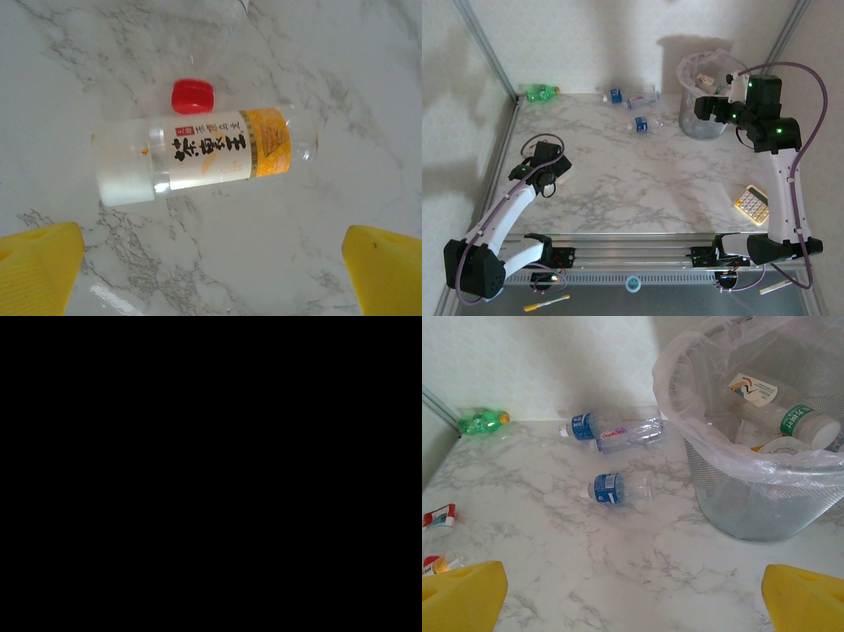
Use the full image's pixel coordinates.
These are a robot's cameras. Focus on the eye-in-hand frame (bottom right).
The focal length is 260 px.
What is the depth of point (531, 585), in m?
0.52
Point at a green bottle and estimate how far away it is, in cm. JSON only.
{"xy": [485, 421], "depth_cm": 76.3}
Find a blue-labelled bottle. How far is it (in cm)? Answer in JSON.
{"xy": [616, 488], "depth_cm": 52.5}
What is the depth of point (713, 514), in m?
0.44
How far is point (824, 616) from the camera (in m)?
0.07
